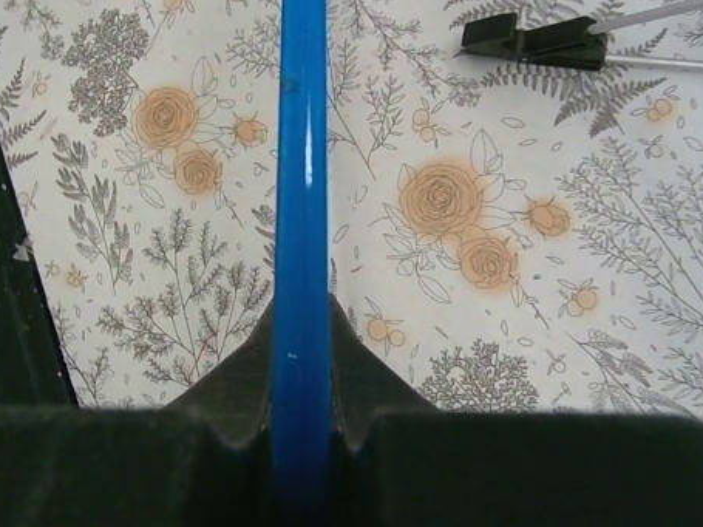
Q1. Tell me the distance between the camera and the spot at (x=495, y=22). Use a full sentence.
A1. The spot at (x=495, y=22) lies at roughly 30.5 cm from the camera.

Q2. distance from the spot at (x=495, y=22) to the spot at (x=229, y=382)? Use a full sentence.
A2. A string stretched from the spot at (x=495, y=22) to the spot at (x=229, y=382) would measure 27.1 cm.

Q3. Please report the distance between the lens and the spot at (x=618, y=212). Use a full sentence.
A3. The estimated depth of the spot at (x=618, y=212) from the camera is 31.7 cm.

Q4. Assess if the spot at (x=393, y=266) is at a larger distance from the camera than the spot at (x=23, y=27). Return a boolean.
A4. false

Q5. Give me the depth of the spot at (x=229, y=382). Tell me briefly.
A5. The spot at (x=229, y=382) is at a depth of 9.2 cm.

